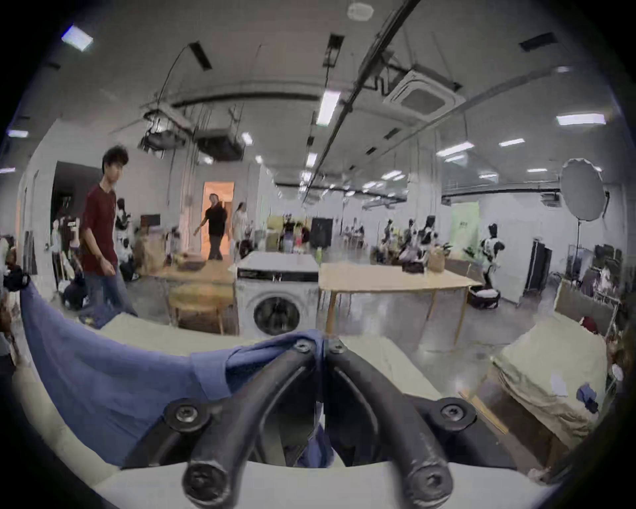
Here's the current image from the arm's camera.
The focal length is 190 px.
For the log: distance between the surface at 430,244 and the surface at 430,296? Around 1.09 metres
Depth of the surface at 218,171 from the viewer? Around 5.36 metres
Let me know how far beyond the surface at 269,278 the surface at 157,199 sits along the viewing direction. Around 2.94 metres
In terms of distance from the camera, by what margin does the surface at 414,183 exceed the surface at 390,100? Around 3.47 metres
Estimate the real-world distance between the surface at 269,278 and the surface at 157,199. Around 5.70 metres
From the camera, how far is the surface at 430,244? Around 3.51 metres
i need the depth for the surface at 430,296 Around 3.23 metres
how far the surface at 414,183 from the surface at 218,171 Around 6.66 metres
